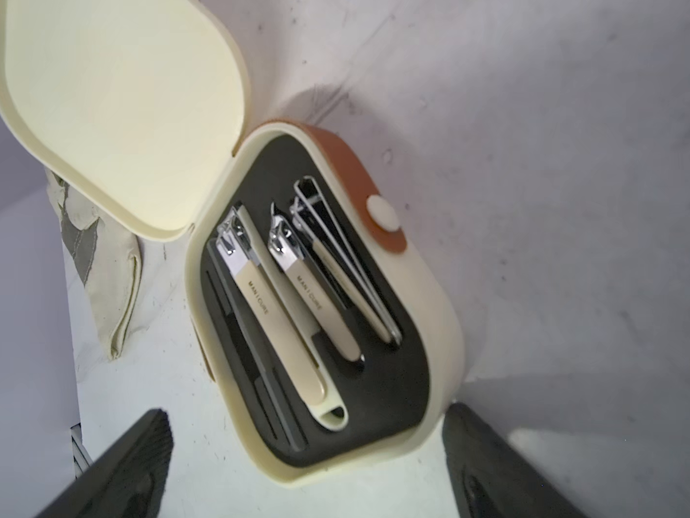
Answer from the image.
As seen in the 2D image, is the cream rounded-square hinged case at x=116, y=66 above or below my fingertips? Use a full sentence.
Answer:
In the 2D image, the cream rounded-square hinged case at x=116, y=66 is above the fingertips.
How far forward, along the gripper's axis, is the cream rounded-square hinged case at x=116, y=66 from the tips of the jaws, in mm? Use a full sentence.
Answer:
The approach-axis offset between the TCP and the cream rounded-square hinged case at x=116, y=66 is 91 millimetres.
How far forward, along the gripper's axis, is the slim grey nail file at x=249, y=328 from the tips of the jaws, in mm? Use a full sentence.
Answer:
The approach-axis offset between the TCP and the slim grey nail file at x=249, y=328 is 43 millimetres.
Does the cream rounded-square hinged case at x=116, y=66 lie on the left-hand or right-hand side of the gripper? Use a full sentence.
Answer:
For alignment with the cream rounded-square hinged case at x=116, y=66, the direction of travel is left.
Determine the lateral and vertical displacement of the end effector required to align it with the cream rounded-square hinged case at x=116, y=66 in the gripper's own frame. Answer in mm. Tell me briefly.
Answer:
It's 81 millimetres left and 87 millimetres up.
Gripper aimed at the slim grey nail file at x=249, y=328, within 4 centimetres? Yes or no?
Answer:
yes
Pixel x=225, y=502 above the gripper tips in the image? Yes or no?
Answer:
No.
